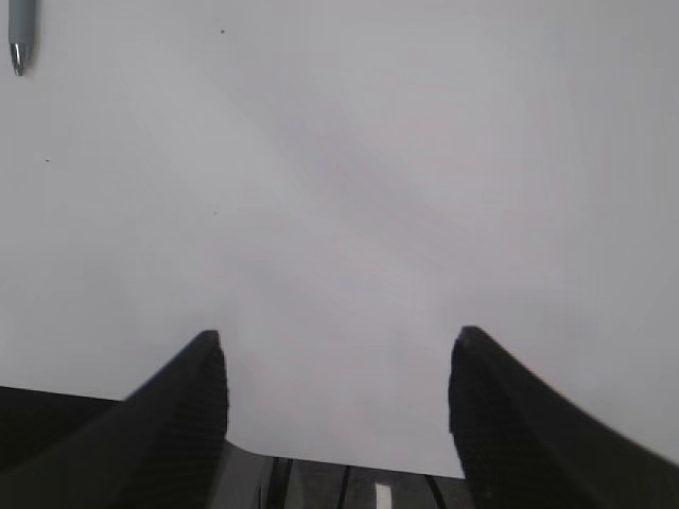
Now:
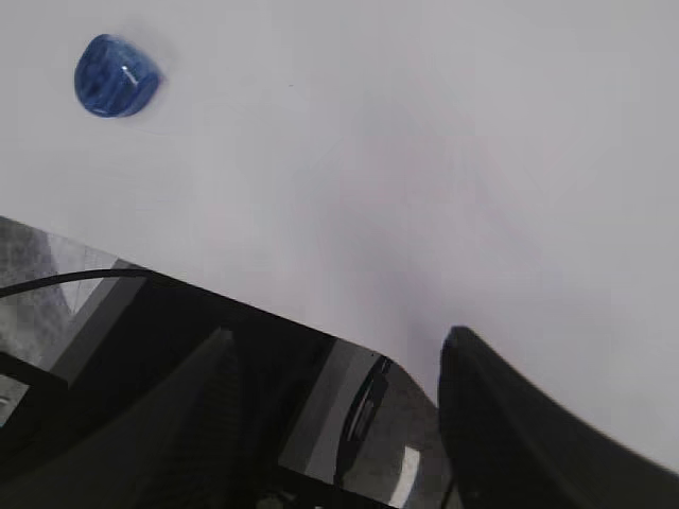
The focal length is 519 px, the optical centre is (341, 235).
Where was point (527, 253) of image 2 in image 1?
[278, 283]
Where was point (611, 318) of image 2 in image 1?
[365, 325]
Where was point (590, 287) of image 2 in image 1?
[340, 301]
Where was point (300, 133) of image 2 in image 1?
[39, 213]
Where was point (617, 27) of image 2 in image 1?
[299, 75]
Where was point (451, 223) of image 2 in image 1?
[204, 269]
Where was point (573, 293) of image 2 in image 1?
[327, 309]
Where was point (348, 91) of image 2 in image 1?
[76, 167]
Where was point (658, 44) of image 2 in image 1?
[336, 84]
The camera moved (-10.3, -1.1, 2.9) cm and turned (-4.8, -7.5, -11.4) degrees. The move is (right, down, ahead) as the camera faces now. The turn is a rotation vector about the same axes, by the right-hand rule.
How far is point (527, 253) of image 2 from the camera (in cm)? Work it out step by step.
Same point in image 1: (278, 283)
Lens distortion: small
Without the rotation = (278, 283) rotated by (4.8, 7.5, 11.4) degrees = (342, 233)
Shift in x = 342 − 527 = -185 px
Pixels from centre = 342 − 341 = 1 px
Depth = (focal length × move right − pixels from centre × move ahead) ÷ shift = (519 × (-10.3) − 1 × 2.9) ÷ (-185) = (-5345.7 − 2.9) ÷ (-185) = -5348.6 ÷ (-185) = 28.9 cm
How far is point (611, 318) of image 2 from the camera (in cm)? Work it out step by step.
Same point in image 1: (365, 325)
Lens distortion: small
Without the rotation = (365, 325) rotated by (4.8, 7.5, 11.4) degrees = (419, 292)
Shift in x = 419 − 611 = -192 px
Pixels from centre = 419 − 341 = 78 px
Depth = (focal length × move right − pixels from centre × move ahead) ÷ shift = (519 × (-10.3) − 78 × 2.9) ÷ (-192) = (-5345.7 − 226.2) ÷ (-192) = -5571.9 ÷ (-192) = 29.0 cm
